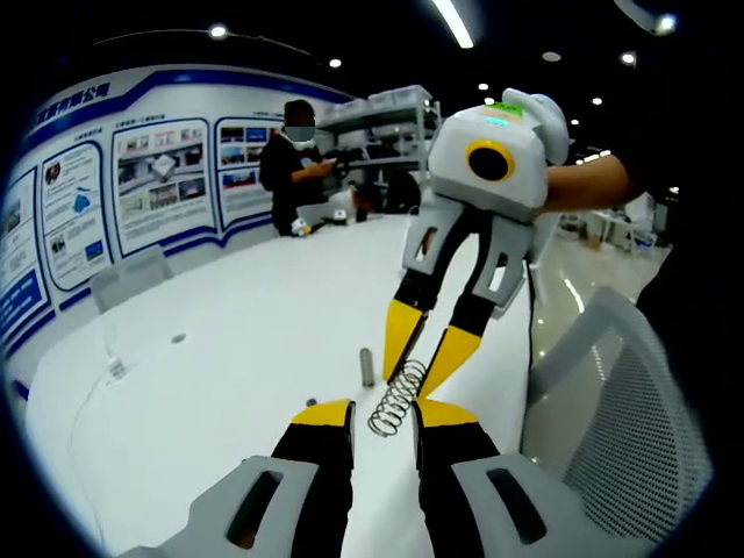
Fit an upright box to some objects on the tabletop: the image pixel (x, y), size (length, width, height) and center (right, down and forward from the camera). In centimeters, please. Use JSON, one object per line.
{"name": "grey metal cylinder", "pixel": [365, 355], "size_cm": [1.6, 0.6, 5.5], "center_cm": [-0.6, 11.2, 28.8]}

